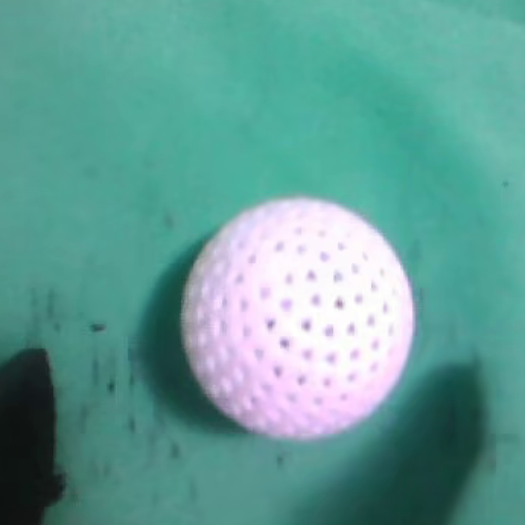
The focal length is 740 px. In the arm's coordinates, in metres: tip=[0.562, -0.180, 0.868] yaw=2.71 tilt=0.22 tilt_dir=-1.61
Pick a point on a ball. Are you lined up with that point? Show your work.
Ball: pixel (297, 317)
Going straight down, the gripper lands at: (297, 343)
Error right in the picture ≈ 0.000 m
Error up in the picture ≈ 0.005 m
Picture right, in the arm's axes = (cos(yaw), sin(yaw)) = (cos(2.71), sin(2.71)) = (-0.908, 0.418)
Picture up, in the arm's axes = (-sin(yaw), cos(yaw)) = (-0.418, -0.908)
Move = error right * picture right + error up * picture up = 0.000 * (-0.908, 0.418) + 0.005 * (-0.418, -0.908) = (-0.002, -0.005) m
New position = tip + move = (0.562, -0.180) + (-0.002, -0.005) = (0.560, -0.185) m
Length of the move = sqrt((-0.002)^2 + (-0.005)^2) = 0.005 m
Lined up (within 0.02 m)? 0.005 < 0.02, so yes
